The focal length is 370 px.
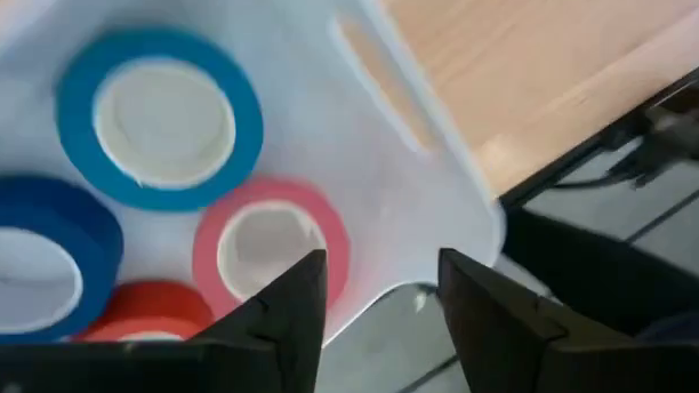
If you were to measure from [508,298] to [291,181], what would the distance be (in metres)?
0.122

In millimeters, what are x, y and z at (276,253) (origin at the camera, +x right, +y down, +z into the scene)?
(-36, 28, 184)

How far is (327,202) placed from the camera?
0.600 ft

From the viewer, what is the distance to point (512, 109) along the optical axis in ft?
0.693

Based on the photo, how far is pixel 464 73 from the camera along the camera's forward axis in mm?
189

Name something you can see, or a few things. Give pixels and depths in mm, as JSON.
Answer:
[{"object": "red roll", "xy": [150, 313], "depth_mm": 148}, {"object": "pink-red roll", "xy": [273, 241], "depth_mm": 180}, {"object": "blue roll", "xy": [160, 118], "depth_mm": 141}, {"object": "white tray", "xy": [436, 205], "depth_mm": 220}]

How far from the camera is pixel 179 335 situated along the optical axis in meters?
0.152

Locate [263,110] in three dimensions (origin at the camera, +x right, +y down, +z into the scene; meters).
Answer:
(-0.037, -0.037, 0.158)

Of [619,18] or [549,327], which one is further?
[619,18]

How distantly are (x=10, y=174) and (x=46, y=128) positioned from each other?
0.022 m

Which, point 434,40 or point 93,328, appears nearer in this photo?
point 93,328

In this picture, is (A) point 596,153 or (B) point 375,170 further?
(A) point 596,153

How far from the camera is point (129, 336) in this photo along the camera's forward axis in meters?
0.145

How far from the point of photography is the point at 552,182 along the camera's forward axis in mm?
252

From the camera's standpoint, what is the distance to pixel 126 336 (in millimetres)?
144

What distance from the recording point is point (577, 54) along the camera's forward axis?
0.211 m

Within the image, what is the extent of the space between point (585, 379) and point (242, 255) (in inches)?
5.99

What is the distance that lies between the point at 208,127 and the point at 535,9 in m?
0.171
